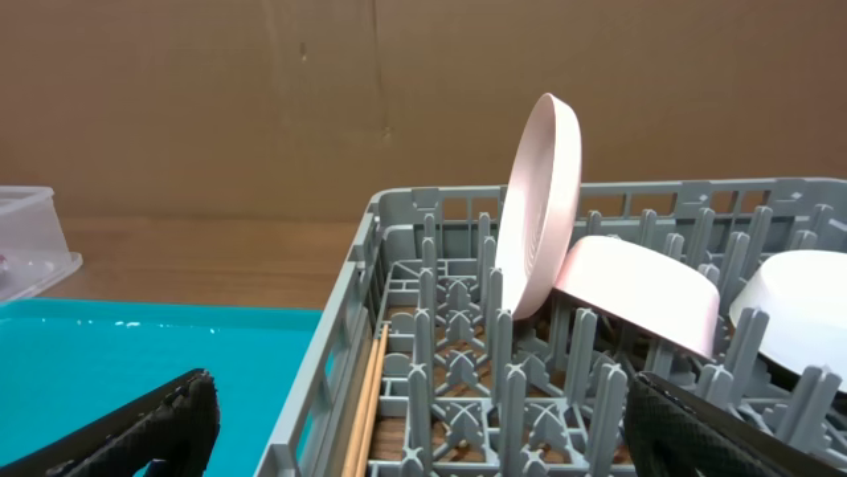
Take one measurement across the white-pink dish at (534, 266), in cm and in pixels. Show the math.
Physical size: about 15.9 cm
Edges: (516, 319), (562, 102)
Size in the image = sqrt((562 - 516)^2 + (319 - 102)^2) = 222 px
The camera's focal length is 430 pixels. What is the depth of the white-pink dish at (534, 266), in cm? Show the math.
Distance from the camera = focal length * physical size / size in the image = 430 * 15.9 / 222 = 30.8 cm
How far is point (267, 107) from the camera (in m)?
0.612
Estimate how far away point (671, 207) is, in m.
0.459
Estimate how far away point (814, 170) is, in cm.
55.1
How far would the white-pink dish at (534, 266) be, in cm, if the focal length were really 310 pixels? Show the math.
Distance from the camera = focal length * physical size / size in the image = 310 * 15.9 / 222 = 22.2 cm
